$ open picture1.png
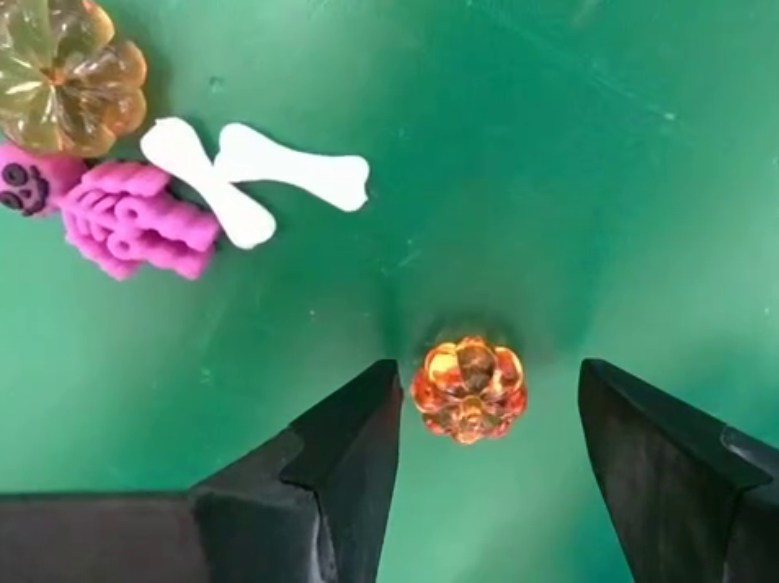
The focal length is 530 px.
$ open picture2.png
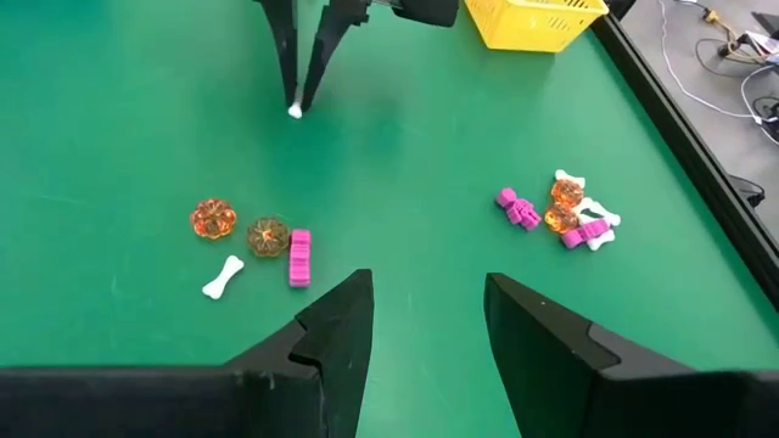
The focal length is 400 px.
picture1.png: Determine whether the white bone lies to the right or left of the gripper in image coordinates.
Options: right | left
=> left
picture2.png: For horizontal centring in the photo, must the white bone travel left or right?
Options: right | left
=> right
